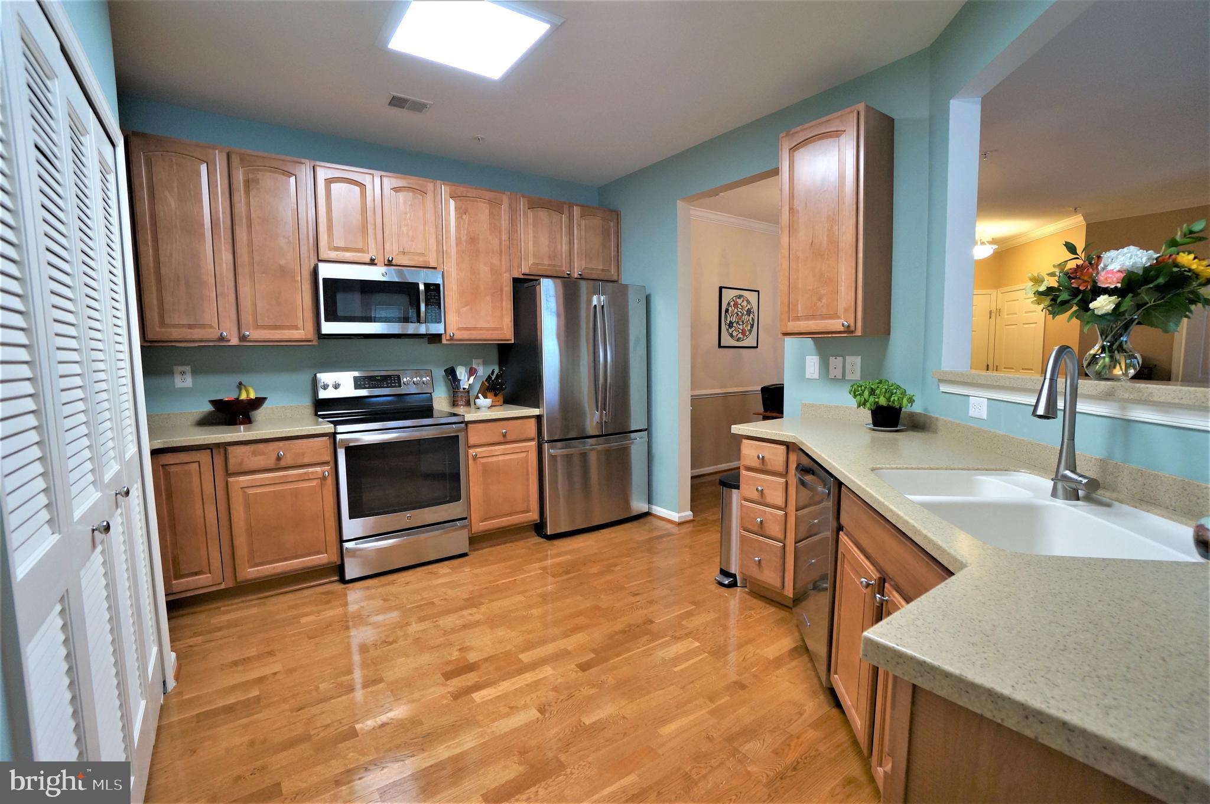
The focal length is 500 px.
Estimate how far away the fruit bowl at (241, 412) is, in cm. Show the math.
Edge pixels: (209, 401), (266, 400)
Real size ~ 34.9 cm
Size in pixels = sqrt((266 - 209)**2 + (401 - 400)**2) = 57 px
Depth = focal length * real size / size in pixels = 500 * 34.9 / 57 = 306.1 cm
